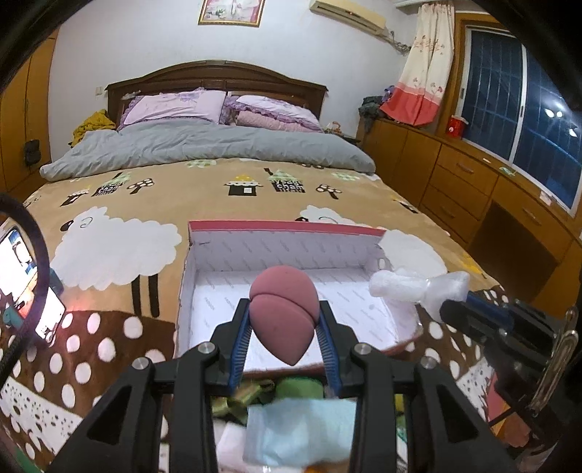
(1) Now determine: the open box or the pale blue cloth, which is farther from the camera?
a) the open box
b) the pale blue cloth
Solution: a
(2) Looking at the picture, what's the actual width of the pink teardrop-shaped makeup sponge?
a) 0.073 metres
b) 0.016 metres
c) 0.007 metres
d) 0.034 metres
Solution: d
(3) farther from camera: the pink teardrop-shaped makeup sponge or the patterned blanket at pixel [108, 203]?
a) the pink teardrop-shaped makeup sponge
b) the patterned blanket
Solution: b
